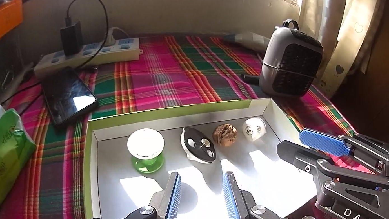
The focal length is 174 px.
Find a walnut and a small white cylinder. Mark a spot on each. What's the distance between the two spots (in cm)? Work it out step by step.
Walnut: pixel (225, 133), depth: about 19.4 cm
Small white cylinder: pixel (254, 125), depth: about 21.0 cm
Gap in the image plane: about 4.0 cm
Depth gap = 21.0 - 19.4 = 1.6 cm
Distance = sqrt(gap in the image plane^2 + depth gap^2) = sqrt(4.0^2 + 1.6^2) = 4.3 cm
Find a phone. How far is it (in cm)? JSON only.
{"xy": [68, 96], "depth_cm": 21.0}
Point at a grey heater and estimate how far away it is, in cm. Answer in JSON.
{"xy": [290, 66], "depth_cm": 25.6}
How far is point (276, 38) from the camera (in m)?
0.233
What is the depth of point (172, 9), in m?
0.393
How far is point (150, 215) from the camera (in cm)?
7.3
